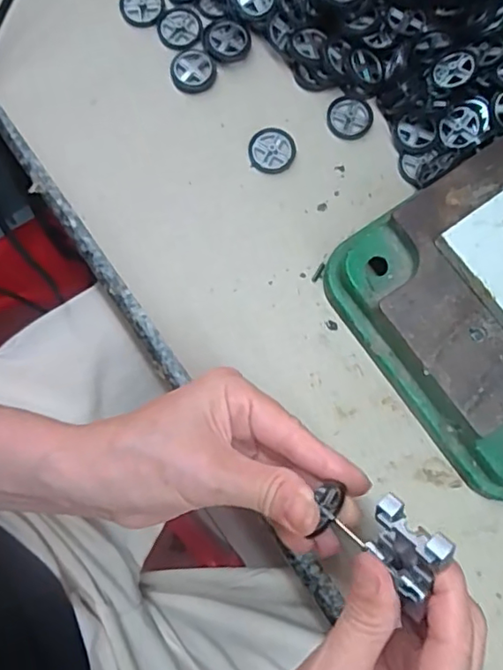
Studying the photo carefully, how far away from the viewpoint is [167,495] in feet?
0.80

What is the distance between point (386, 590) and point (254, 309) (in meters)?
0.17

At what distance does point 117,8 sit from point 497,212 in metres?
0.27

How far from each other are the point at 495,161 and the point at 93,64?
9.71 inches

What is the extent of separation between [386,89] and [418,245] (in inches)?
4.27

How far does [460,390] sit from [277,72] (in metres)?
0.22

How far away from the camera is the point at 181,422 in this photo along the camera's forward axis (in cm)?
25.4

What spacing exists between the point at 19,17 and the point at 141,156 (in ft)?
0.41

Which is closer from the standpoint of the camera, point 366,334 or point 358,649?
point 358,649

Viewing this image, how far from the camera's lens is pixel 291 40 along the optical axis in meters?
0.35

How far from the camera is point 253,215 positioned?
0.34 meters

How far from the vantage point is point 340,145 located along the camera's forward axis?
0.35 metres

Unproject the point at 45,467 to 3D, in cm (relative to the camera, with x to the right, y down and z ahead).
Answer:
(-8.9, 5.8, 25.6)

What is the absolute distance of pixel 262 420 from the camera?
0.26 m

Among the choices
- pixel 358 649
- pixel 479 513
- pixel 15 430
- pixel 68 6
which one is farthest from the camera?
pixel 68 6

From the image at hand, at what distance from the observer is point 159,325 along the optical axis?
33.1 centimetres

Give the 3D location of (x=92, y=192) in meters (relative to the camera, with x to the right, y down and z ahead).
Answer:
(-0.094, -0.085, 0.351)

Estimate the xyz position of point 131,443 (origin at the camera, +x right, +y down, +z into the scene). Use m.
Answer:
(-0.050, 0.046, 0.247)

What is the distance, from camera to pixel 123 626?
41.8 cm

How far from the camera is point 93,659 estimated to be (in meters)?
0.39

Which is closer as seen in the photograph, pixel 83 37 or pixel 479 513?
pixel 479 513

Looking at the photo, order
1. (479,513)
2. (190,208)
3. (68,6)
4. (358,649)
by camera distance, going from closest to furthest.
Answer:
(358,649)
(479,513)
(190,208)
(68,6)
